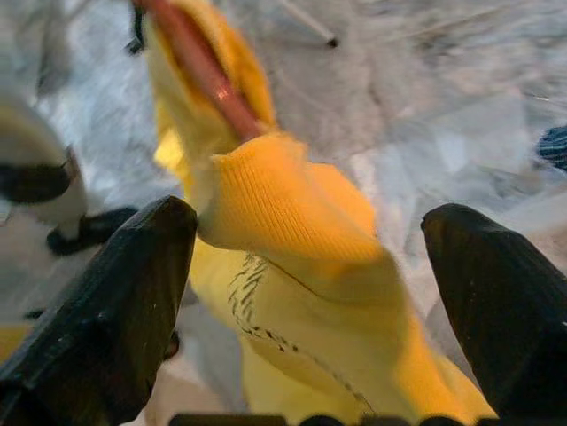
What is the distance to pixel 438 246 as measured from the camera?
91 millimetres

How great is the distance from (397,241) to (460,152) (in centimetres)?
34.2

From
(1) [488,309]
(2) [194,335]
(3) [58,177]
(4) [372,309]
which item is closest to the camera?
(1) [488,309]

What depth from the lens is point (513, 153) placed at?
102.3cm

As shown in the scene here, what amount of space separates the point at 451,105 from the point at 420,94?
0.320ft

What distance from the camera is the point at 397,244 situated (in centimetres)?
88.0

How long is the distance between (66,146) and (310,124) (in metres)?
0.621

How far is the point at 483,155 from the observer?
39.55 inches

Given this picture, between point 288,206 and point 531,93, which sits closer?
point 288,206

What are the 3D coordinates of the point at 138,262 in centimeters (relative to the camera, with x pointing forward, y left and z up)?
(6.6, 2.7, -1.0)

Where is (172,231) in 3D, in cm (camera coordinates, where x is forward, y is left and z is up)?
(7.8, 2.4, -0.5)

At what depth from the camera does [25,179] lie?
1.414 feet

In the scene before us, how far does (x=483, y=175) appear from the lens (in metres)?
0.981

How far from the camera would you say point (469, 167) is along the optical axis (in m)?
0.985

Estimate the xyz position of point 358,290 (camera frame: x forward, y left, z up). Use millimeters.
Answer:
(92, -19, -21)

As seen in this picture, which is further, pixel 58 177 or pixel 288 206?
pixel 58 177

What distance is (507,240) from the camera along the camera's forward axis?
0.073 meters

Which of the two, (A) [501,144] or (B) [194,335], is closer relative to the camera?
(B) [194,335]

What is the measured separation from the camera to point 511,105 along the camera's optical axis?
1093 millimetres

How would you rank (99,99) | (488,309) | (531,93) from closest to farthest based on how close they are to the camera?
(488,309)
(99,99)
(531,93)

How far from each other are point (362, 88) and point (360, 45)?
0.164m

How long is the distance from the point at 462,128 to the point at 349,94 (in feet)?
1.127

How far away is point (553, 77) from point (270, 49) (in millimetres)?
927
